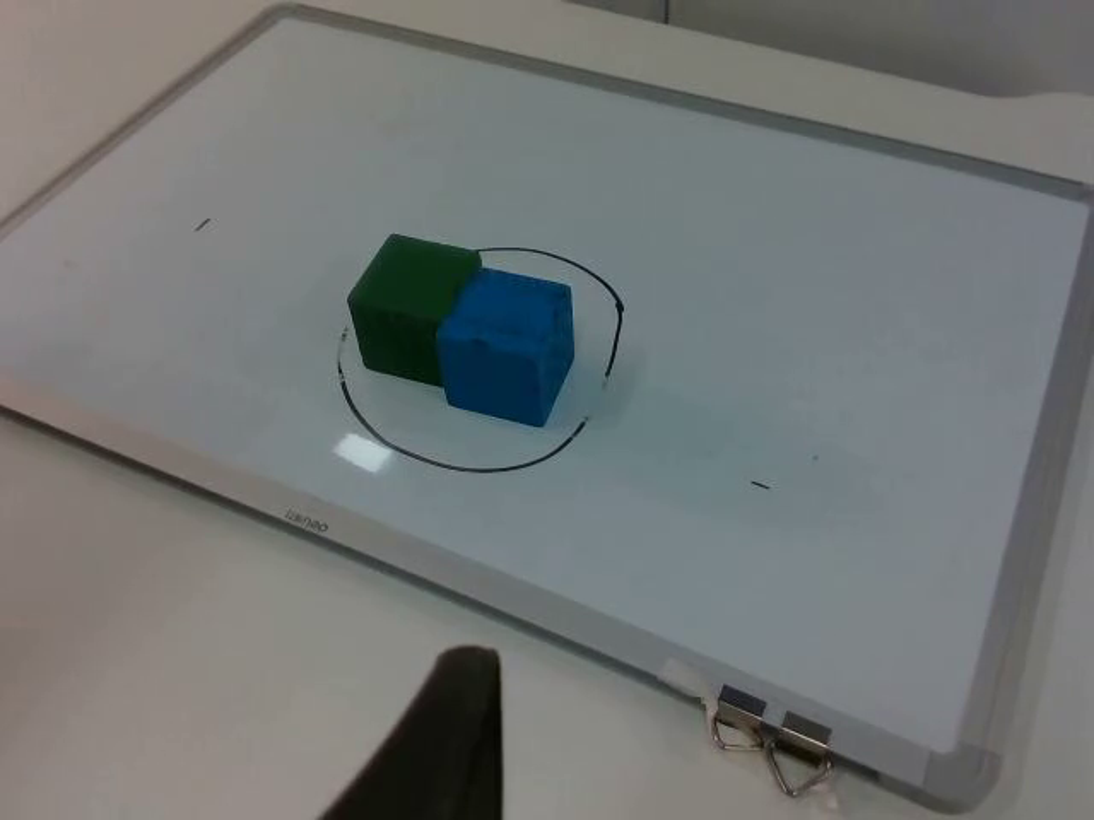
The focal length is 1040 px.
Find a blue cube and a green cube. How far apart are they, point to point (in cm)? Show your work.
Blue cube: pixel (506, 333), depth ≈ 46.4 cm
Green cube: pixel (407, 289), depth ≈ 49.0 cm
Gap in the image plane ≈ 5.3 cm
Depth gap = 49.0 - 46.4 = 2.6 cm
Total distance = √(gap in the image plane² + depth gap²) = √(5.3² + 2.6²) = 5.9 cm
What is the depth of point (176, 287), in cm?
57.6
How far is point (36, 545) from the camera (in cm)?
47.0
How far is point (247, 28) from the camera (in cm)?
75.5
